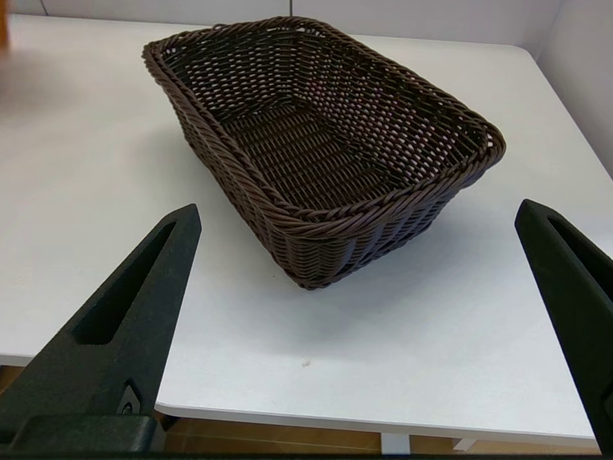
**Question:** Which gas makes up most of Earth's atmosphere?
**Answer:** Nitrogen makes up most of Earth's atmosphere, at about 78 percent.

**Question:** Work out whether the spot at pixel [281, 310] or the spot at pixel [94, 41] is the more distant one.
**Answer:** the spot at pixel [94, 41]

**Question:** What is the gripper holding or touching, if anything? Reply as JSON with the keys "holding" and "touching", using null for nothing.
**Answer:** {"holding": null, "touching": null}

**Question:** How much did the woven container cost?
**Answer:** The photo can't tell me what it cost.

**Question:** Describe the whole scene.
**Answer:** An empty dark brown woven basket sits on a white tabletop, with pale panels behind it. Two dark gripper fingers reach in from the left and right edges, open and apart. A blurry orange-brown object is just visible at the upper left edge, and a brown floor shows below the table.

